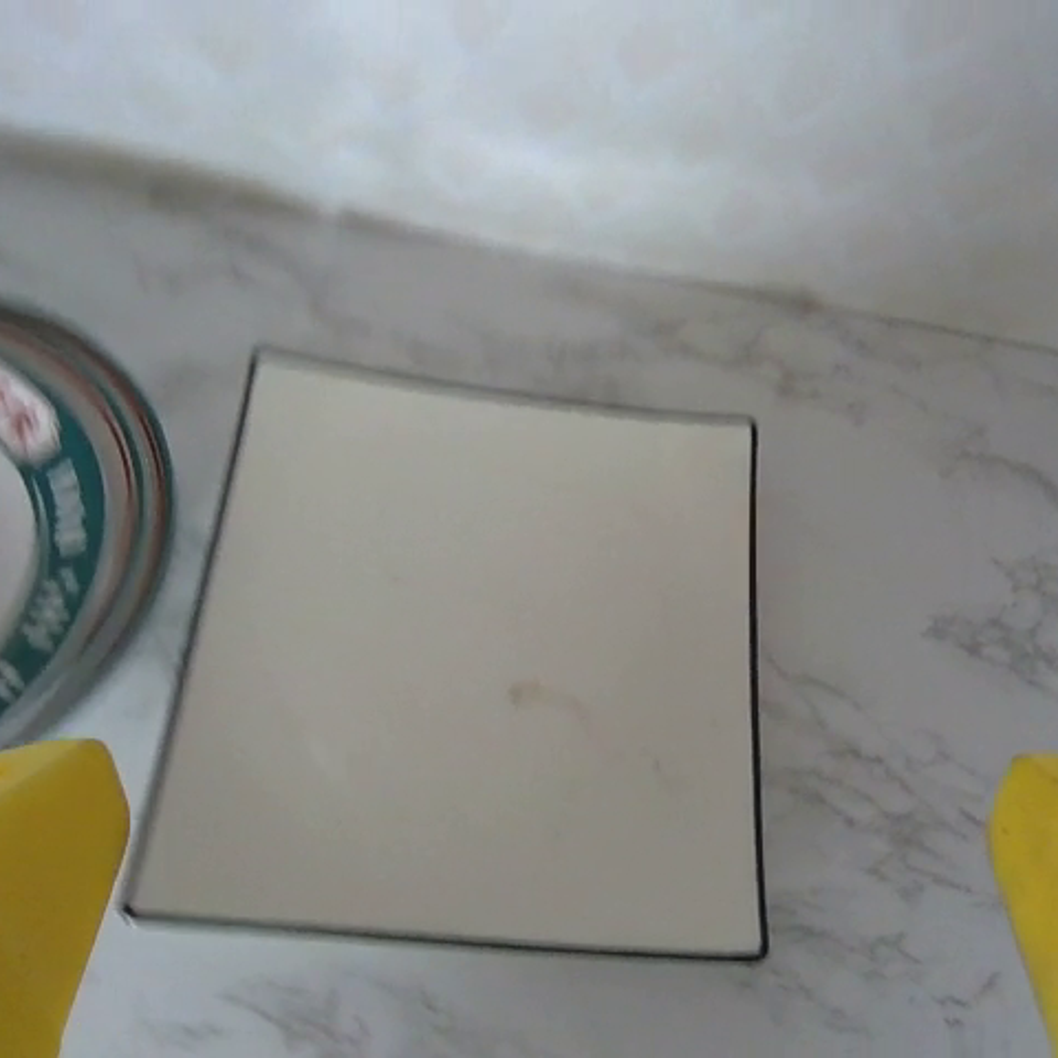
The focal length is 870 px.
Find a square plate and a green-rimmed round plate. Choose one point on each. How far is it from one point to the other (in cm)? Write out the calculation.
Square plate: pixel (461, 721), depth ≈ 33.1 cm
Green-rimmed round plate: pixel (7, 457), depth ≈ 30.9 cm
Offset in the image plane ≈ 19.1 cm
Depth offset = 33.1 − 30.9 = 2.2 cm
Total distance = √(offset in the image plane² + depth offset²) = √(19.1² + 2.2²) = 19.2 cm
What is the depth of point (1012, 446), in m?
0.429
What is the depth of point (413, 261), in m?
0.412
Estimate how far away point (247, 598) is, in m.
0.336
